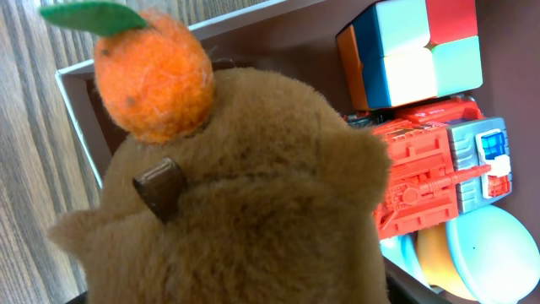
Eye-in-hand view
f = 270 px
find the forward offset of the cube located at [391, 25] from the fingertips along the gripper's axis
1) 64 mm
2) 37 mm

1

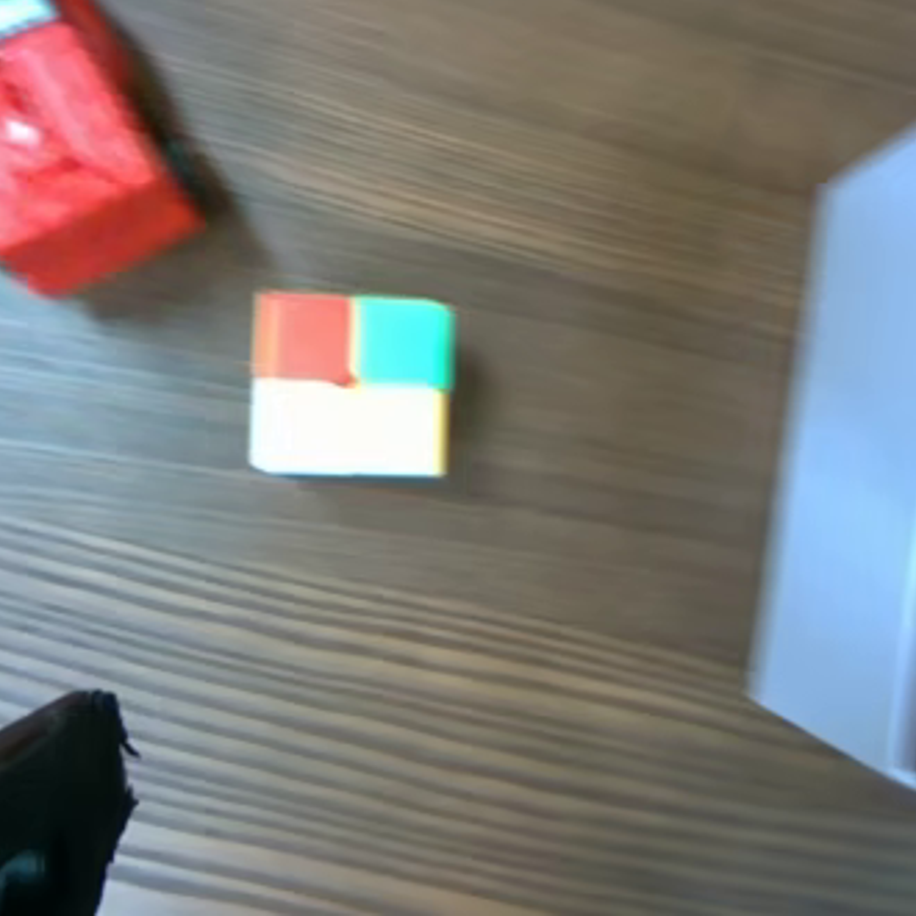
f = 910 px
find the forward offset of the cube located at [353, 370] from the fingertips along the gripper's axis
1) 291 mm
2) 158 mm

2

